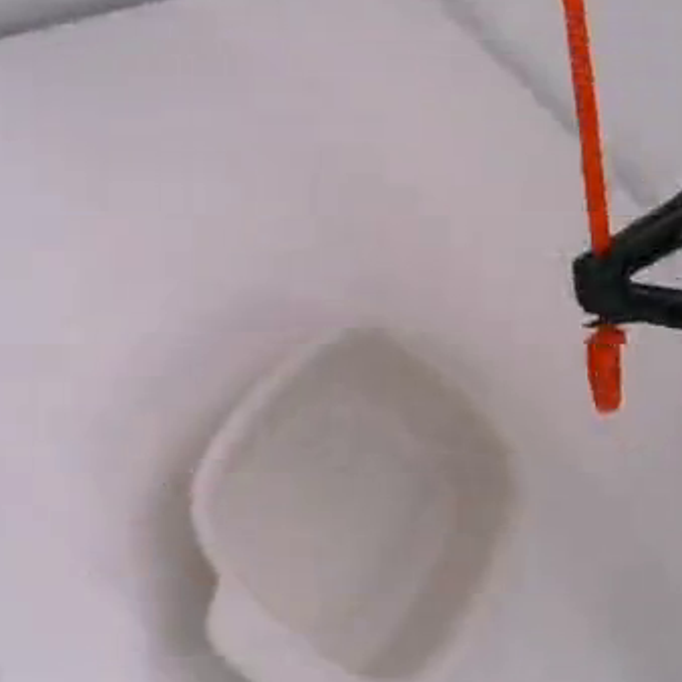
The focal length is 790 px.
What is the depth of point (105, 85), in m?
0.471
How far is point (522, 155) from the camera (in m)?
0.748
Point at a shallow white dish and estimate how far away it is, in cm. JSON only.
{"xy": [351, 489], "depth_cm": 41.5}
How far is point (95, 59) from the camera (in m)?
0.478
